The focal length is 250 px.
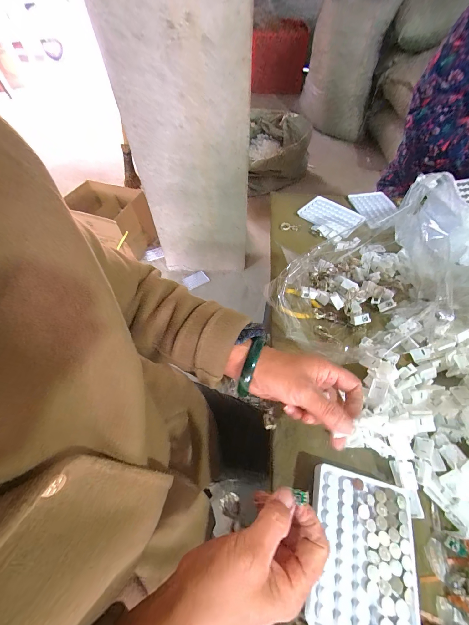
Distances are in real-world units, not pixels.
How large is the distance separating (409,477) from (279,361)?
209 mm

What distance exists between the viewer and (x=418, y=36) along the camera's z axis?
5.170ft

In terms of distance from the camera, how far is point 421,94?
62.1 cm

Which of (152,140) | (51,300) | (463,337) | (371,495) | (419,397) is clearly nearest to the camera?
(51,300)

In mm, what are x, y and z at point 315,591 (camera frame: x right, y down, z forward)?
(75, 261, 232)

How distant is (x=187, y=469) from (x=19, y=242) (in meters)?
0.33

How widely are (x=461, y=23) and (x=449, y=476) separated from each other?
922 millimetres

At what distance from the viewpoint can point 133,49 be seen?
0.65m

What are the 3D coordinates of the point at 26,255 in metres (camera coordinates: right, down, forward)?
(-0.129, -0.035, 0.154)

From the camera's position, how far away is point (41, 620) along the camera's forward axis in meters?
0.13

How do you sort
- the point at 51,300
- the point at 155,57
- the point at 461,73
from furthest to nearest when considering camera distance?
the point at 155,57 > the point at 461,73 > the point at 51,300

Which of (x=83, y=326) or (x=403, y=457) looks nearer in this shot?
(x=83, y=326)

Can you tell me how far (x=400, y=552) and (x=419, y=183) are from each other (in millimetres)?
459

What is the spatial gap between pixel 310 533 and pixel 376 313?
337mm

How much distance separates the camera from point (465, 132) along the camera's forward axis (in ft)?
1.98

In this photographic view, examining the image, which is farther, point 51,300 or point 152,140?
point 152,140

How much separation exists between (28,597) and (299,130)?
203.1cm

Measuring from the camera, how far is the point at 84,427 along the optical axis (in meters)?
0.18

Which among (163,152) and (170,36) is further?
(163,152)

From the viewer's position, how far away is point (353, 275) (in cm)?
44.4

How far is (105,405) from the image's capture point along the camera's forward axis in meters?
0.19

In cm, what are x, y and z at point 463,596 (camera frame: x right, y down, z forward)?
(22.2, 27.5, 24.0)

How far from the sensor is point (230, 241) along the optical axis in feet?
4.11
